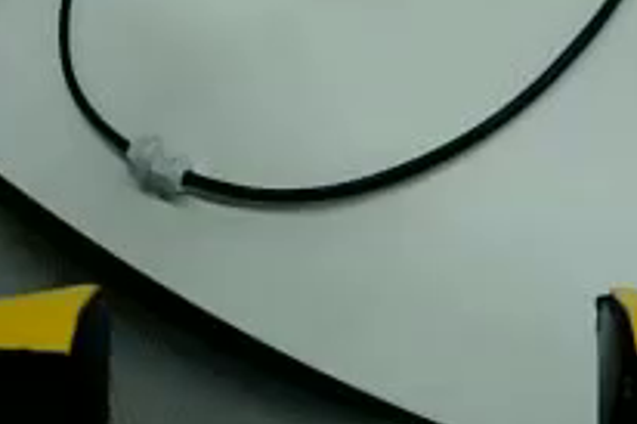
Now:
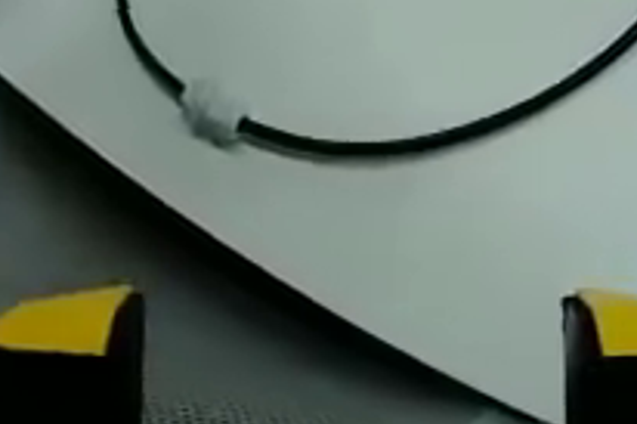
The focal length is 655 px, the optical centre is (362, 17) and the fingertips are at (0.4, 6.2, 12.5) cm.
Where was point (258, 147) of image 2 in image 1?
[203, 199]
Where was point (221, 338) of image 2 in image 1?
[176, 387]
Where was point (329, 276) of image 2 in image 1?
[282, 321]
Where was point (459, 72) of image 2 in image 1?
[397, 109]
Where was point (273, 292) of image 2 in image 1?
[227, 340]
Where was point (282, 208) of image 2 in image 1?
[231, 257]
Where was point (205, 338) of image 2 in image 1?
[161, 386]
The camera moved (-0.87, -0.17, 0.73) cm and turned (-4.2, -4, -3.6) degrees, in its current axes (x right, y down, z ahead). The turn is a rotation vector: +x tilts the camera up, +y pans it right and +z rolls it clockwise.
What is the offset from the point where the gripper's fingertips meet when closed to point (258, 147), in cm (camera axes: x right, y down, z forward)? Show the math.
In image 1: (203, 199)
Lens distortion: too large to triangulate
Depth ≈ 29.2 cm
Right of the camera ≈ -4.8 cm
Down from the camera ≈ 5.9 cm
From the fingertips = (right, down, depth) − fingertips = (-4.8, 5.9, 29.2) − (0.4, 6.2, 12.5) = (-5.2, -0.3, 16.7) cm
Between the fingers? no
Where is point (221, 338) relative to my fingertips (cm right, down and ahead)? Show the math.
In image 1: (176, 387)
Lens distortion: too large to triangulate
Depth ≈ 24.1 cm
Right of the camera ≈ -5.8 cm
Down from the camera ≈ 13.1 cm
From the fingertips = (right, down, depth) − fingertips = (-5.8, 13.1, 24.1) − (0.4, 6.2, 12.5) = (-6.2, 6.9, 11.6) cm
Between the fingers? no
